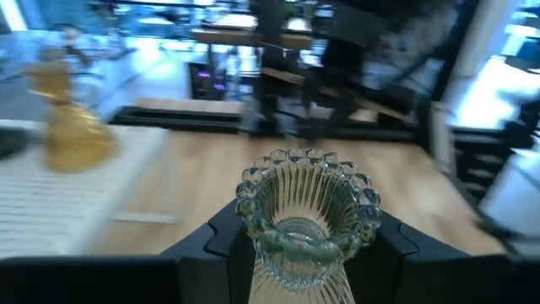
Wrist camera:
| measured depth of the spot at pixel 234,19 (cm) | 221.4 |
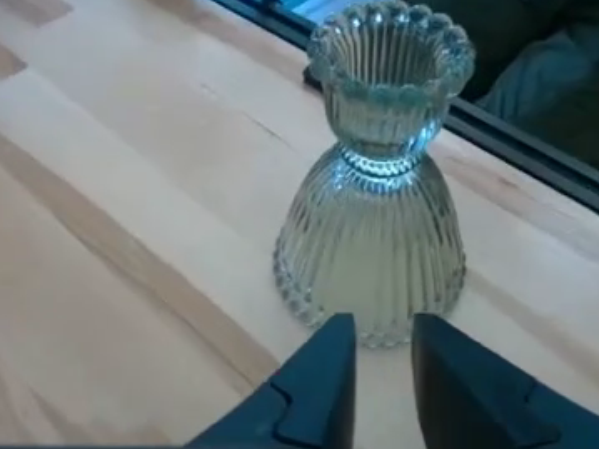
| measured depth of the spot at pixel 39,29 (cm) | 31.6 |
